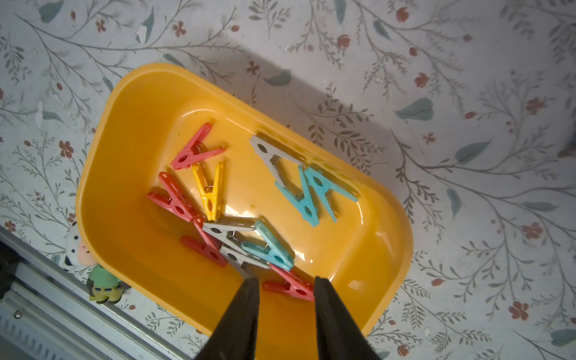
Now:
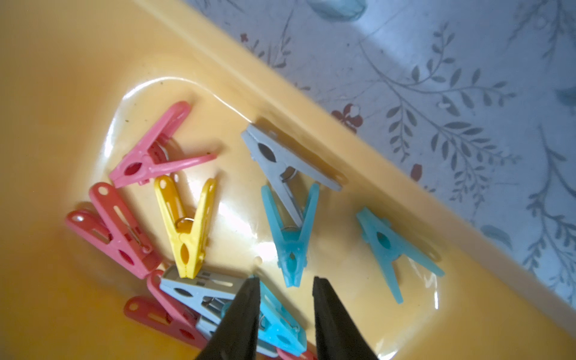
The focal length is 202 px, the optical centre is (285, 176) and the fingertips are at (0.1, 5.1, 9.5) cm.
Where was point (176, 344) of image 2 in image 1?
[207, 262]
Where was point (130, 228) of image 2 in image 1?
[180, 194]
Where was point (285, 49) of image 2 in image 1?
[253, 100]
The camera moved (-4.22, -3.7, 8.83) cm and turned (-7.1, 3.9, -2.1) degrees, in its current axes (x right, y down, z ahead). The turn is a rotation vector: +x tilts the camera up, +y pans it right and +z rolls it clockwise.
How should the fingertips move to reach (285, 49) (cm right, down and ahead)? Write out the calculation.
In image 1: (253, 100)
Lens distortion: small
Without the rotation = (253, 100) rotated by (7.1, -3.9, 2.1) degrees = (240, 67)
Disparity in x = 240 - 285 = -45 px
Pixels from centre = 240 - 285 = -45 px
Depth = (focal length × move right - pixels from centre × move ahead) / disparity = (202 × (-4.22) - (-45) × 8.83) / (-45) = (-852.44 - (-397.35)) / (-45) = -455.09 / (-45) = 10.1 cm
Right of the camera ≈ 0.0 cm
Down from the camera ≈ -5.9 cm
Offset = (right, down, depth) - fingertips = (0.0, -5.9, 10.1) - (0.1, 5.1, 9.5) = (-0.1, -11.0, 0.6) cm
Between the fingers? no
